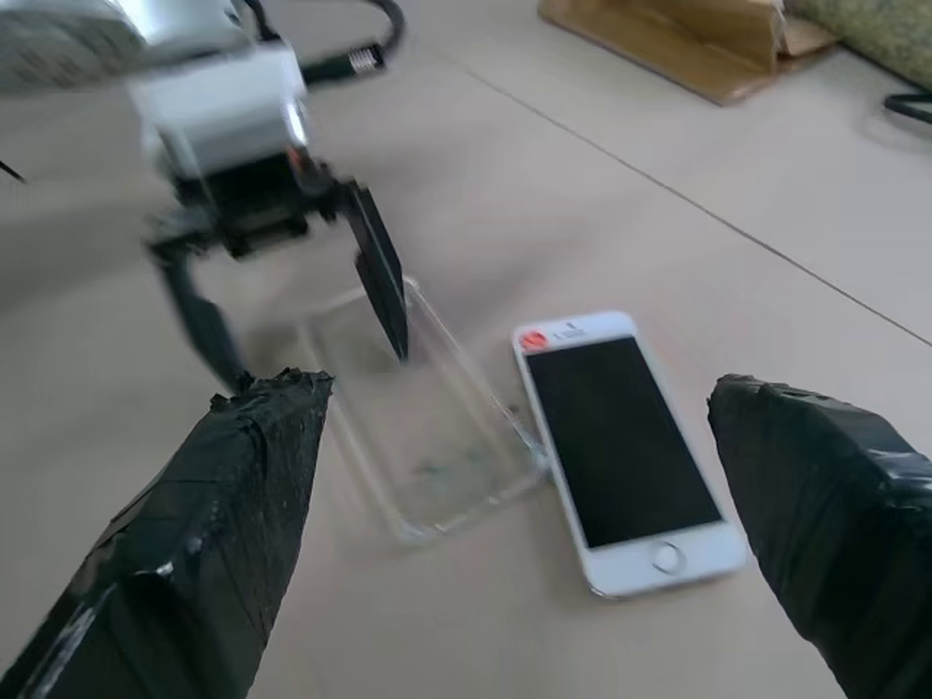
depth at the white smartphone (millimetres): 218
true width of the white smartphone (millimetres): 53
